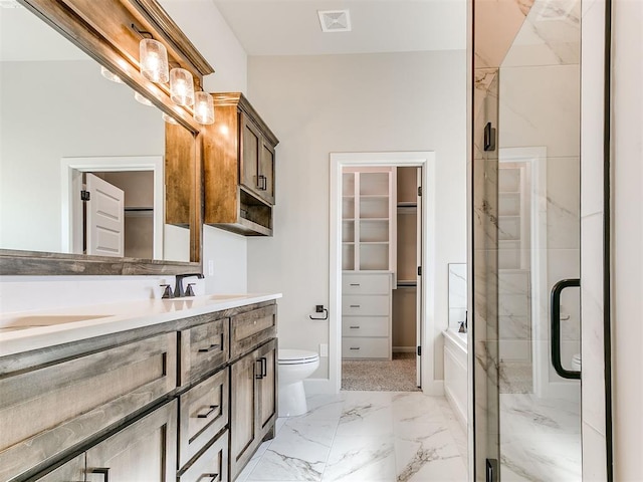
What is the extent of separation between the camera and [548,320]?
1.15 m

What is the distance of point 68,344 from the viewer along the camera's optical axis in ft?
3.34

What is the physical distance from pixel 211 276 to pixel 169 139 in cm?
105

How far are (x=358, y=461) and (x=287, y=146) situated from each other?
8.42 ft

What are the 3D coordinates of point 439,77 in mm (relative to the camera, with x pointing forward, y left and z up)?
(3936, -1001, 1384)

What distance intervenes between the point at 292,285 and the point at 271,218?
2.00 ft

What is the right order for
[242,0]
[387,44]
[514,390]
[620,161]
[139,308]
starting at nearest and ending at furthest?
1. [620,161]
2. [514,390]
3. [139,308]
4. [242,0]
5. [387,44]

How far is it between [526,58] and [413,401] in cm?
295

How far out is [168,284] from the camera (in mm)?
2463

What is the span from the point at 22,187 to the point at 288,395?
7.94 feet

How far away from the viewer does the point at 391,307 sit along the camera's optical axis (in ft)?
17.3

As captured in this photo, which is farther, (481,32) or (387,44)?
(387,44)

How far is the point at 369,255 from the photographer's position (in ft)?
18.5

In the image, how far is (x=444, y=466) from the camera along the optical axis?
8.09ft

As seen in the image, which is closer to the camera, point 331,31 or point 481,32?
point 481,32

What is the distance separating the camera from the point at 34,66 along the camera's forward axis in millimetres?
1511

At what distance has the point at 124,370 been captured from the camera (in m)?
1.22

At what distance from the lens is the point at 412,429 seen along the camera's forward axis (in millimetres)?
3031

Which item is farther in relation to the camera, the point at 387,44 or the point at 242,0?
the point at 387,44

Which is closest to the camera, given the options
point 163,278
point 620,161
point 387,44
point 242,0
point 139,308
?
point 620,161

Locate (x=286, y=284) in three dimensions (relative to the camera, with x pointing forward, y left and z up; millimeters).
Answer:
(4016, 300, -378)

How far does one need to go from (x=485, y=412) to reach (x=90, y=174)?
1.72m

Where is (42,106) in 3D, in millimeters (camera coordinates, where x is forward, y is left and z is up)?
(1555, 933, 449)
